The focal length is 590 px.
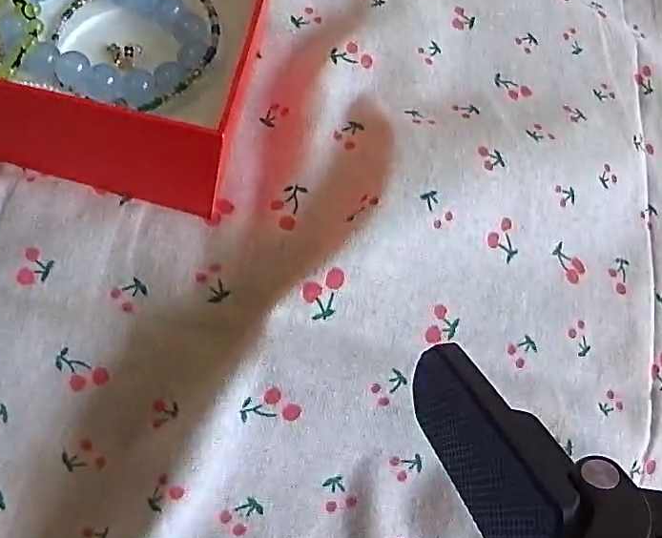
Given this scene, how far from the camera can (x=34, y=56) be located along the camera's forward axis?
160 mm

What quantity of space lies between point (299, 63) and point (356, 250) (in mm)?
92

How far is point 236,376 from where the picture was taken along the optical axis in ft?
0.575

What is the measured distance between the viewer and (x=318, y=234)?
20.2 centimetres

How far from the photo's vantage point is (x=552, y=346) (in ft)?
0.701

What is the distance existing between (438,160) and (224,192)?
0.080 meters

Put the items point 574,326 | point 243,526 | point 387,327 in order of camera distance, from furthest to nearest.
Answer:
1. point 574,326
2. point 387,327
3. point 243,526

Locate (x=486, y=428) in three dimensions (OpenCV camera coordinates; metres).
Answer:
(0.026, 0.026, 0.093)

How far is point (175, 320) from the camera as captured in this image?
192mm

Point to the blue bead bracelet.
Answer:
(116, 71)

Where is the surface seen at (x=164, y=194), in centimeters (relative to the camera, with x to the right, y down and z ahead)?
(-5.6, -2.5, 19.3)

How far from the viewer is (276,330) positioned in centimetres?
18.1

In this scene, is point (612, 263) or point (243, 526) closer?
point (243, 526)

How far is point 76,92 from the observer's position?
0.538 ft

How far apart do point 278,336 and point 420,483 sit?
72 millimetres

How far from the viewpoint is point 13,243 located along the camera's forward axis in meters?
0.184

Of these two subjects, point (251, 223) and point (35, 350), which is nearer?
point (35, 350)

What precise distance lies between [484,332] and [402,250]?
0.144 ft
